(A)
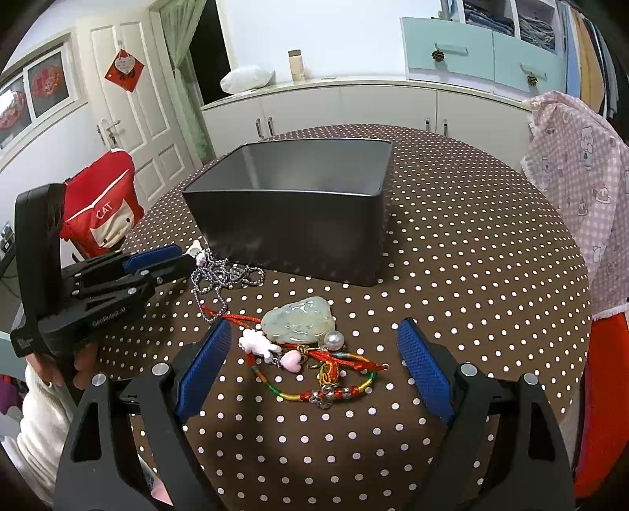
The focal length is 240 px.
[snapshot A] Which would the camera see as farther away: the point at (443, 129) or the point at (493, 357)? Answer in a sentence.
Of the point at (443, 129) and the point at (493, 357), the more remote from the camera is the point at (443, 129).

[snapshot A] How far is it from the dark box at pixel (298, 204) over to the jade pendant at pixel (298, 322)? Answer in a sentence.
The vector from the dark box at pixel (298, 204) to the jade pendant at pixel (298, 322) has a length of 0.067 meters.

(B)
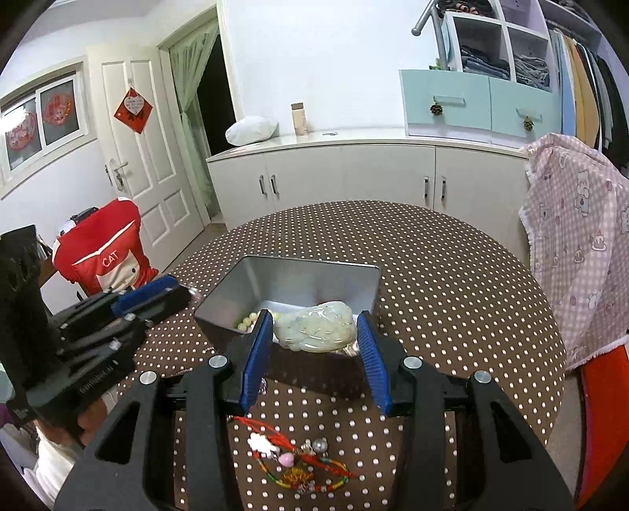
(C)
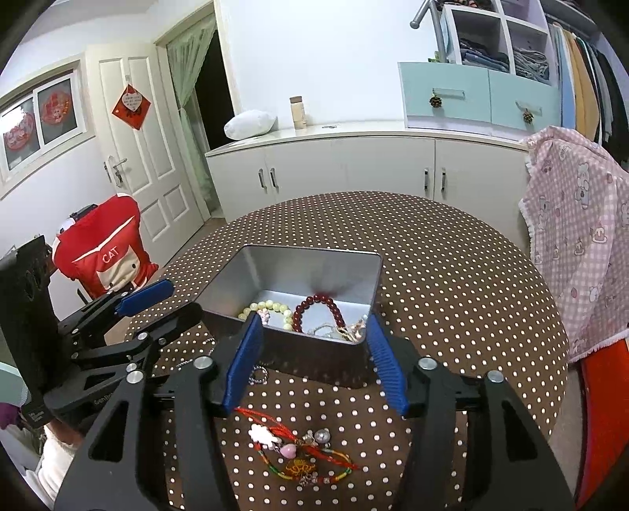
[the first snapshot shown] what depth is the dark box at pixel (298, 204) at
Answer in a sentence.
The dark box at pixel (298, 204) appears at a camera distance of 0.130 meters.

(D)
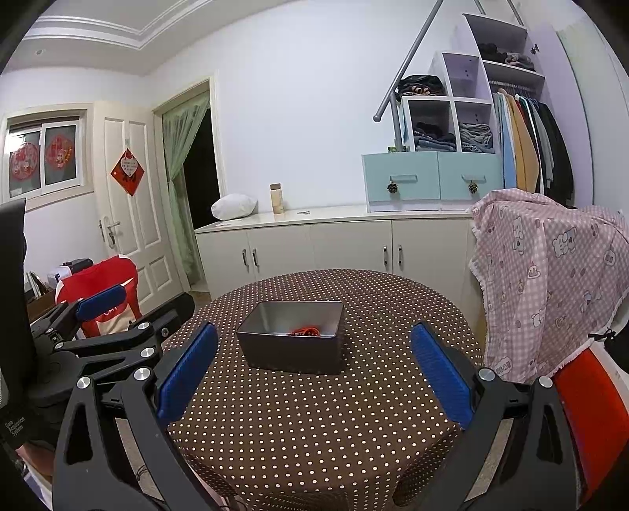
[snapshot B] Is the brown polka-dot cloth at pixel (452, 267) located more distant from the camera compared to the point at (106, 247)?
no

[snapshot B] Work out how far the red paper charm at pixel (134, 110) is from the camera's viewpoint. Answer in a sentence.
The distance between the camera and the red paper charm at pixel (134, 110) comes out to 1.236 meters.

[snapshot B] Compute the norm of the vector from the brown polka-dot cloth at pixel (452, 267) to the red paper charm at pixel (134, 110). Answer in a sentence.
From the brown polka-dot cloth at pixel (452, 267) to the red paper charm at pixel (134, 110) it is 2.169 meters.

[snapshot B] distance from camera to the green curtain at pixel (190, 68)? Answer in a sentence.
The green curtain at pixel (190, 68) sits 1.435 meters from the camera.

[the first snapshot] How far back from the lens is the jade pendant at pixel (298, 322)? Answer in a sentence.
The jade pendant at pixel (298, 322) sits 0.137 meters from the camera.

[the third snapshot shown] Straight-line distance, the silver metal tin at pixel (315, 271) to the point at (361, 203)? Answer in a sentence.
The distance from the silver metal tin at pixel (315, 271) to the point at (361, 203) is 0.251 meters.

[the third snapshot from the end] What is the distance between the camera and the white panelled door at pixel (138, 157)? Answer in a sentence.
The distance between the lens and the white panelled door at pixel (138, 157) is 1.396 meters.

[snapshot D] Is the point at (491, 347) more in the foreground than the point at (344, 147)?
yes

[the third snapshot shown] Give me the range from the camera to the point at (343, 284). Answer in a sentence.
Along the camera's viewing axis, the point at (343, 284) is 0.233 meters out.

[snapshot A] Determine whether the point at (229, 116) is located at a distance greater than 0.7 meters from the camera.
yes

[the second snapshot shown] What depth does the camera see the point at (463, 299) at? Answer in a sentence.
The distance between the camera and the point at (463, 299) comes out to 0.231 meters.

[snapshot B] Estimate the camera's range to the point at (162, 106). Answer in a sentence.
The camera is separated from the point at (162, 106) by 1.524 meters.

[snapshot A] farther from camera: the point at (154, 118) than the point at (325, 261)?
yes

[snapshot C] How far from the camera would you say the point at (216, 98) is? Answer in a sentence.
The range from the camera to the point at (216, 98) is 1.752 meters.

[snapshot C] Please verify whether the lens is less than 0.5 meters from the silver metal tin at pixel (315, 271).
yes

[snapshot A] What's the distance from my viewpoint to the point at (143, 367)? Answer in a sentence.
The camera sees the point at (143, 367) at a depth of 0.131 meters.

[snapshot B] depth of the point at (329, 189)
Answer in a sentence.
Looking through the camera, the point at (329, 189) is about 1.021 meters away.

